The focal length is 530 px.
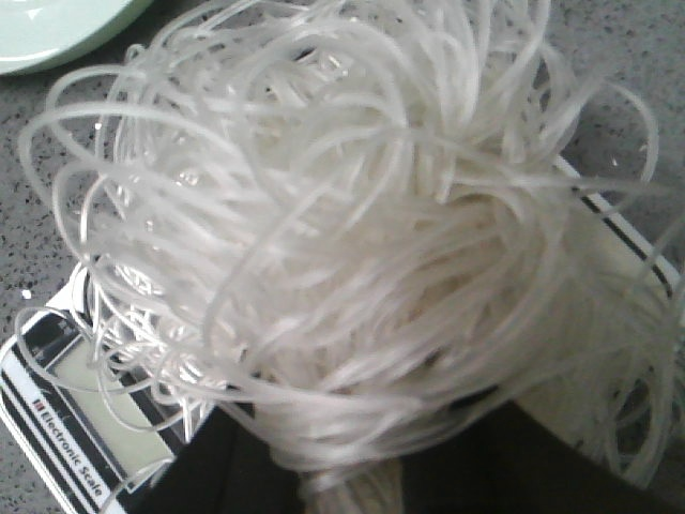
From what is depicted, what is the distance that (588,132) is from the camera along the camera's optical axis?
0.185m

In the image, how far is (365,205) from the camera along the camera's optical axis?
96 millimetres

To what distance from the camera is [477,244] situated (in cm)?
10.0

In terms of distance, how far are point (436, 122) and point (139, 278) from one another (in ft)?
0.258

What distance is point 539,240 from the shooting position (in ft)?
0.337

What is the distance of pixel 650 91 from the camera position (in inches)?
7.24

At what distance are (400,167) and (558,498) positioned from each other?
5.9 cm

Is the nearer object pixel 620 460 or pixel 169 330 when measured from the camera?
pixel 169 330

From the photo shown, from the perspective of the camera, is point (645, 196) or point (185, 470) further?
point (645, 196)

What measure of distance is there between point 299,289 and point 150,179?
0.139 feet

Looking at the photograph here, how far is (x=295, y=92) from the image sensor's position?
0.380 ft

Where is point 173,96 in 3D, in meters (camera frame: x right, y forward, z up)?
(-0.037, 0.119, 0.033)

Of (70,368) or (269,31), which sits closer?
(269,31)

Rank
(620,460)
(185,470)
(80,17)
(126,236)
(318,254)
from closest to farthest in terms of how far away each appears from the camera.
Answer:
(185,470)
(318,254)
(126,236)
(620,460)
(80,17)

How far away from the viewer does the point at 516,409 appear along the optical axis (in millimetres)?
86

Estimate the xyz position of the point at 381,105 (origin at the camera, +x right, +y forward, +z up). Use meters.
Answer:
(0.008, 0.101, 0.027)

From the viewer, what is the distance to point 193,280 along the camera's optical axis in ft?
0.342

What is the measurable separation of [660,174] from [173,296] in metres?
0.165

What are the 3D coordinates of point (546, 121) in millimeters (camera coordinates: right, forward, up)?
(68, 174, 40)

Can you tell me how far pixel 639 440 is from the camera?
17.2cm

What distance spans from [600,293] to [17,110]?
23.5 cm

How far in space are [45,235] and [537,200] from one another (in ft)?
0.642

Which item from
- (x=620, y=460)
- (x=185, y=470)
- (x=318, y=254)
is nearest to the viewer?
(x=185, y=470)
